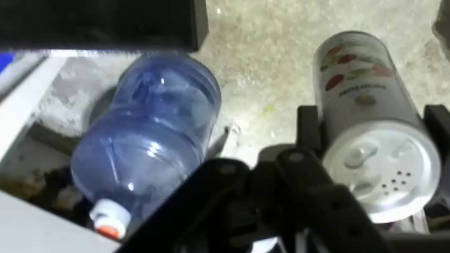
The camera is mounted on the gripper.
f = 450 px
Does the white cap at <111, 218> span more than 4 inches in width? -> no
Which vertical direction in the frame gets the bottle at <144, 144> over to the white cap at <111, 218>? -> down
